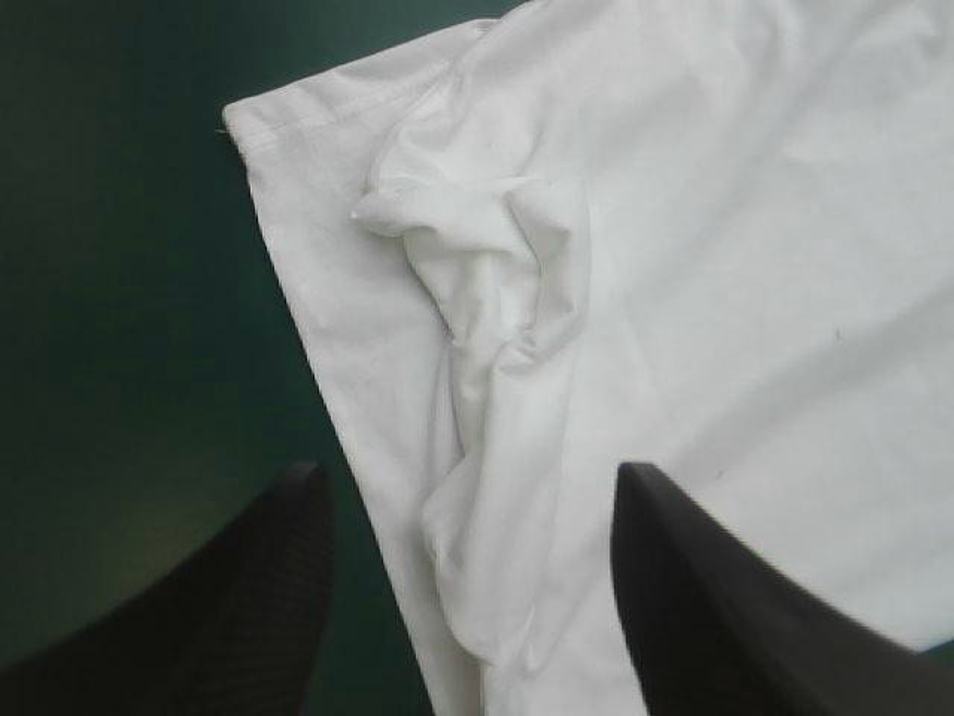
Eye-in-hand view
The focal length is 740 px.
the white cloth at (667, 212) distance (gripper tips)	23.9 cm
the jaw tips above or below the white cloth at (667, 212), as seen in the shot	below
